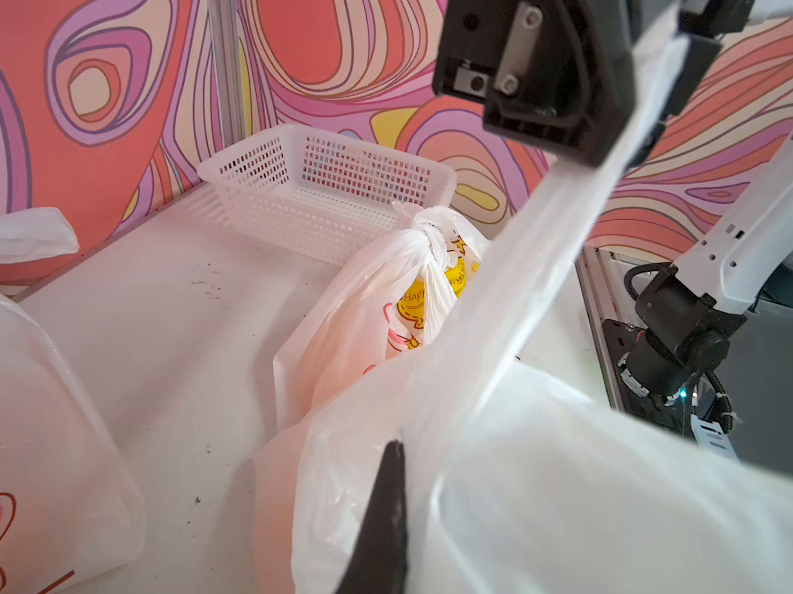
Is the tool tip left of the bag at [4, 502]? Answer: No
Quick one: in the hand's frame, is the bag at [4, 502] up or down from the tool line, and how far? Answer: 136 mm down
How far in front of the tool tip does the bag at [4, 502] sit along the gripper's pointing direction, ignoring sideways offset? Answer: 74 mm
